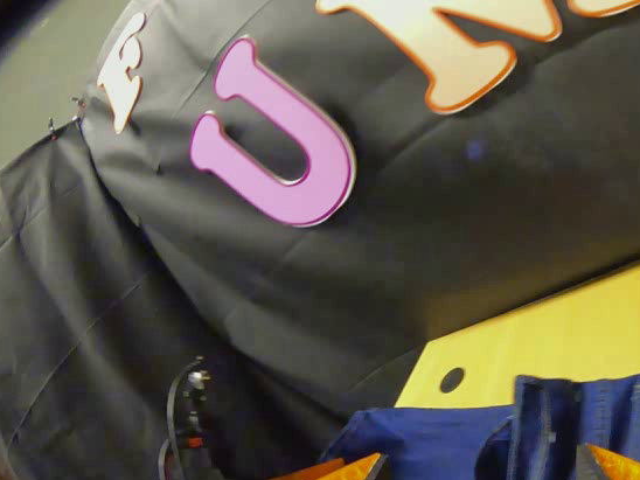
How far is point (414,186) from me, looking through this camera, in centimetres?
46.4
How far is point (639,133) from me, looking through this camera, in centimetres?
26.3
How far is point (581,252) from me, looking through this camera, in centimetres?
37.3
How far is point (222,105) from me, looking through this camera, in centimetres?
58.0
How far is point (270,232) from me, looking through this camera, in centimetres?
64.1
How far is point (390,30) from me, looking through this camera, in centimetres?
37.9
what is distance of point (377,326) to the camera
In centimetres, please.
64.0
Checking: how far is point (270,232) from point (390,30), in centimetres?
39.7
